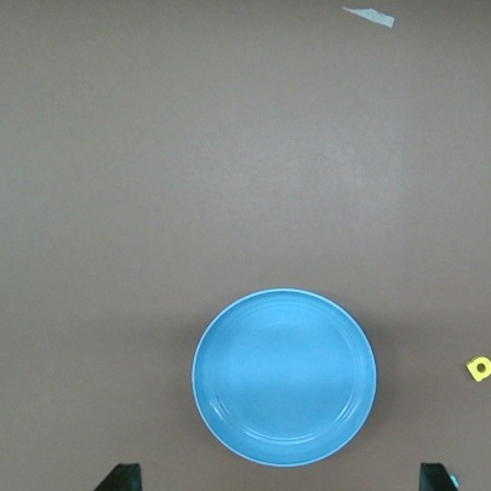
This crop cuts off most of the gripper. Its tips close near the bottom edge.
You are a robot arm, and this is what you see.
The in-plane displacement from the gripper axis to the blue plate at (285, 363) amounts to 2.0 cm left and 4.4 cm down.
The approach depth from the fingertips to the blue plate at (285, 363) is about 35.9 cm.
